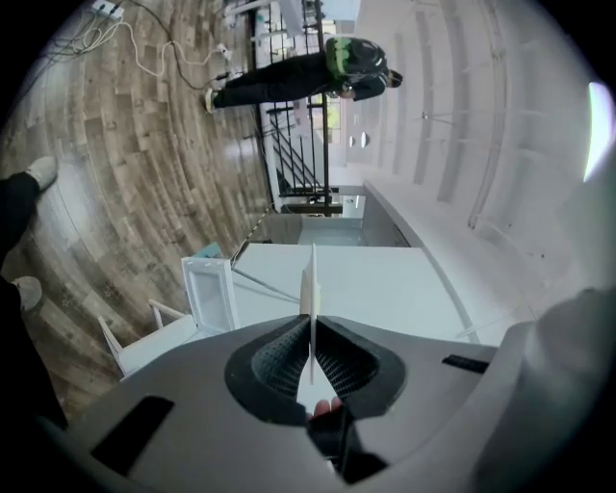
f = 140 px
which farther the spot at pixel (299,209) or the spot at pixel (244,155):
the spot at pixel (299,209)
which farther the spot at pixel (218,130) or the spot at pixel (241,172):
the spot at pixel (241,172)
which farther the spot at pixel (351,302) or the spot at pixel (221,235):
the spot at pixel (221,235)
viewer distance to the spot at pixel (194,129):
0.8 metres
